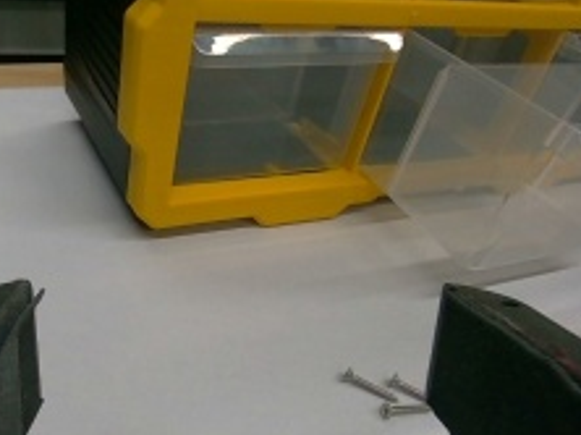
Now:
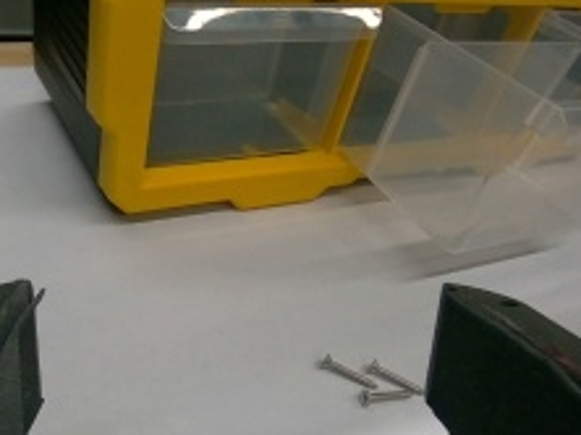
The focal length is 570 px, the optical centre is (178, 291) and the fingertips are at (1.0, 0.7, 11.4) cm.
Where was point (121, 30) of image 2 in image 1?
[153, 54]
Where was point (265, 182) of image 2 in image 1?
[288, 199]
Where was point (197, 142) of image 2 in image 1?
[222, 161]
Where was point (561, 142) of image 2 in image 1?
[580, 163]
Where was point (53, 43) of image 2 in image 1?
[85, 65]
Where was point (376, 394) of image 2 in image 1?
[397, 407]
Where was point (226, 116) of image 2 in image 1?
[250, 136]
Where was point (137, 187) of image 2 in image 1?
[164, 203]
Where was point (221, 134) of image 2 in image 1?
[245, 153]
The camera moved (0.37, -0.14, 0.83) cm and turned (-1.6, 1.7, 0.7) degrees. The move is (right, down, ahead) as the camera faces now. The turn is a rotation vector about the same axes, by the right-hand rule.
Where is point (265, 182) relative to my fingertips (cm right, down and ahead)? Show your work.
Match in image 1: (288, 199)
Lens distortion: small
With the camera's turn undone = (288, 199) rotated by (1.6, -1.7, -0.7) degrees = (270, 182)
Parallax in x = 270 - 265 = 5 px, too small to triangulate
Depth ≈ 30.7 cm
Right of the camera = (x - centre x) × depth / focal length = (265 - 178) × 30.7 / 570 = 4.7 cm
Down from the camera = (y - centre y) × depth / focal length = (182 - 291) × 30.7 / 570 = -5.9 cm
From the fingertips = (right, down, depth) - fingertips = (4.7, -5.9, 30.7) - (1.0, 0.7, 11.4) = (3.7, -6.6, 19.3) cm
Would closing now pinch that exact spot? no
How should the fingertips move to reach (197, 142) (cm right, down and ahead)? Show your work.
Match in image 1: (222, 161)
Lens distortion: small
With the camera's turn undone = (222, 161) rotated by (1.6, -1.7, -0.7) degrees = (204, 144)
Parallax in x = 204 - 197 = 7 px, too small to triangulate
Depth ≈ 28.9 cm
Right of the camera = (x - centre x) × depth / focal length = (197 - 178) × 28.9 / 570 = 1.0 cm
Down from the camera = (y - centre y) × depth / focal length = (142 - 291) × 28.9 / 570 = -7.6 cm
From the fingertips = (right, down, depth) - fingertips = (1.0, -7.6, 28.9) - (1.0, 0.7, 11.4) = (0.0, -8.3, 17.5) cm
Would closing now pinch that exact spot? no
